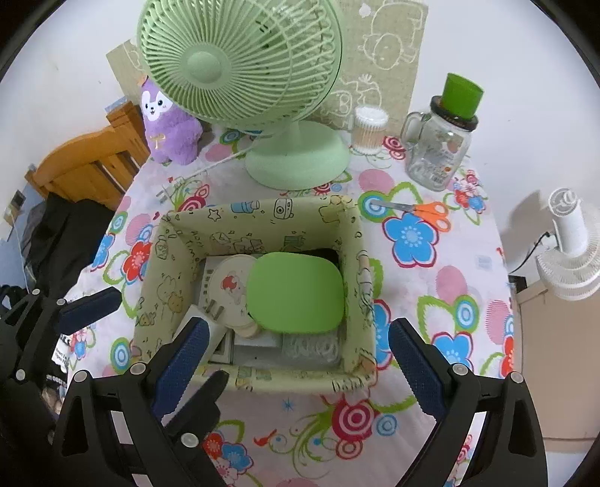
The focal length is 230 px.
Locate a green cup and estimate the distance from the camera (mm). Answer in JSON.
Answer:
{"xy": [462, 97], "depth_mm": 173}

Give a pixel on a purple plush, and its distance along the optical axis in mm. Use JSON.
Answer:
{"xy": [168, 127], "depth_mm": 316}

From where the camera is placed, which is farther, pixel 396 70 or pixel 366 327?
pixel 396 70

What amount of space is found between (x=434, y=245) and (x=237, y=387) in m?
0.289

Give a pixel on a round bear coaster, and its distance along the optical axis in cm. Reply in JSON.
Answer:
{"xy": [232, 288], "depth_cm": 22.0}

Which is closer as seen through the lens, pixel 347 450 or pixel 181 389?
pixel 181 389

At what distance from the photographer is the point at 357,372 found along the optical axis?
0.474 feet

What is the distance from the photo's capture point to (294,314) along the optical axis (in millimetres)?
194

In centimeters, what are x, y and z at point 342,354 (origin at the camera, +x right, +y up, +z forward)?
(4.2, -9.4, 20.4)

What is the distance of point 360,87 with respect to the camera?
0.313 meters

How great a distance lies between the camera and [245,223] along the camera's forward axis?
0.216m

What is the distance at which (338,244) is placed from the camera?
0.244 metres

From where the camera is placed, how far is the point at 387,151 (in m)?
0.363

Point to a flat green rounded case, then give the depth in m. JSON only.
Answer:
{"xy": [296, 292], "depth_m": 0.201}

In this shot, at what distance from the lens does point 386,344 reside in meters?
0.231

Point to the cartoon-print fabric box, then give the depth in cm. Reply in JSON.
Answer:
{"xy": [262, 213], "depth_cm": 20.6}

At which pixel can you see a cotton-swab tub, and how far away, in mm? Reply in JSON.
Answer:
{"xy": [369, 129], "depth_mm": 313}

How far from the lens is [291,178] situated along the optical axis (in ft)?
1.085

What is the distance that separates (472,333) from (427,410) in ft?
0.781

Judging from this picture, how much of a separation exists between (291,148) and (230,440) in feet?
1.349

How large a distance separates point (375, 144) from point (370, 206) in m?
0.124

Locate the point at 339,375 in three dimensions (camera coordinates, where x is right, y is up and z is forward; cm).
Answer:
(3.1, -8.8, 15.2)
